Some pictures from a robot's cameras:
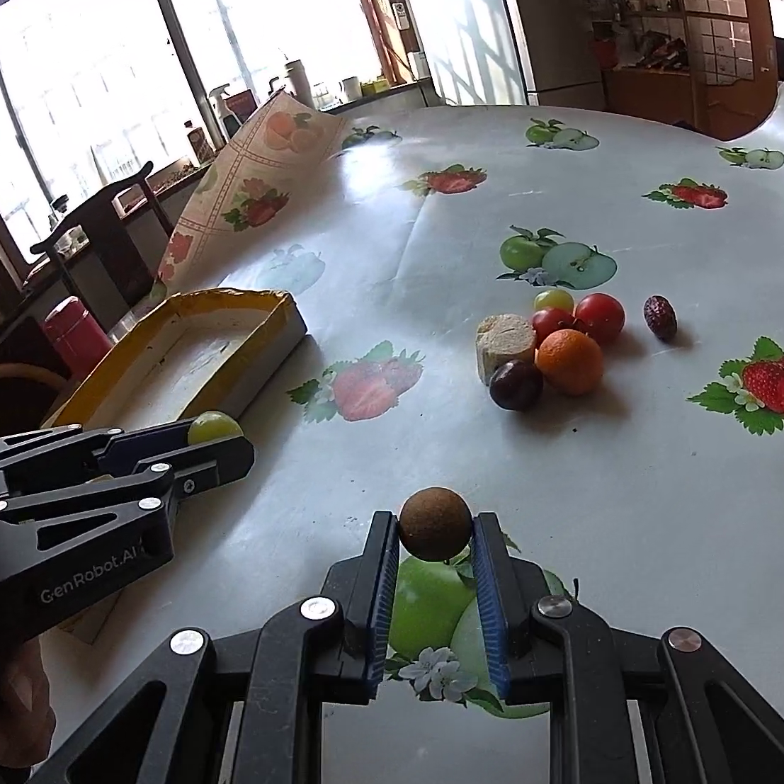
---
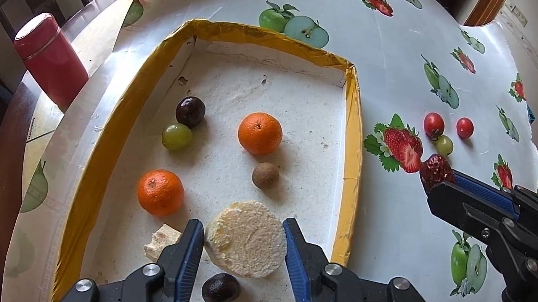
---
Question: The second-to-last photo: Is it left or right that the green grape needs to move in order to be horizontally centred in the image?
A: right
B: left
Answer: B

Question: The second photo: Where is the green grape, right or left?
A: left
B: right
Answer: A

